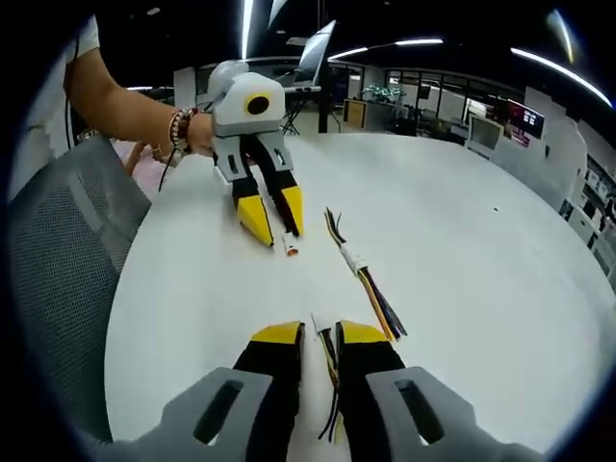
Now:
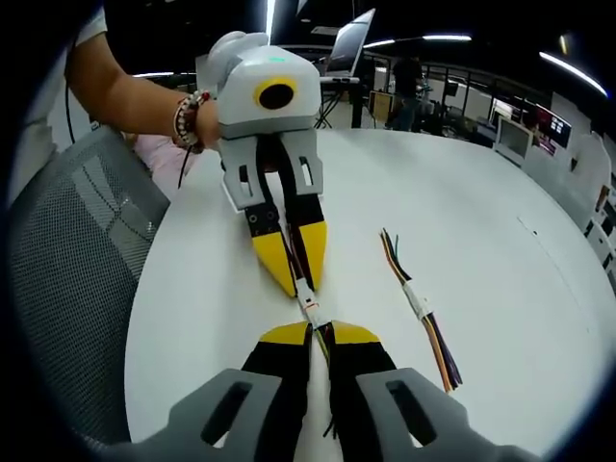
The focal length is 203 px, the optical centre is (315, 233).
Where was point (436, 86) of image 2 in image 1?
[409, 90]
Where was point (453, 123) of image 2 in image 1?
[427, 126]
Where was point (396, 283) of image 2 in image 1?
[335, 248]
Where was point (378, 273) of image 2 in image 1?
[318, 240]
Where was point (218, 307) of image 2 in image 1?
[188, 272]
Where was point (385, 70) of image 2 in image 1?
[359, 78]
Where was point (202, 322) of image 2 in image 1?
[174, 285]
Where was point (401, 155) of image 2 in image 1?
[358, 153]
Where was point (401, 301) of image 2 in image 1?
[341, 263]
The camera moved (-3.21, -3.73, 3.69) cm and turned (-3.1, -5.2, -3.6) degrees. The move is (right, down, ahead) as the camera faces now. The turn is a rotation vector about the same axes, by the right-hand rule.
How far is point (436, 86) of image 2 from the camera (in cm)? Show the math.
Match in image 1: (409, 90)
Lens distortion: too large to triangulate
Depth by eye ~ 351.7 cm
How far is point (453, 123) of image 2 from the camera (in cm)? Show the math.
Match in image 1: (427, 126)
Lens distortion: too large to triangulate
Depth by eye ~ 338.9 cm
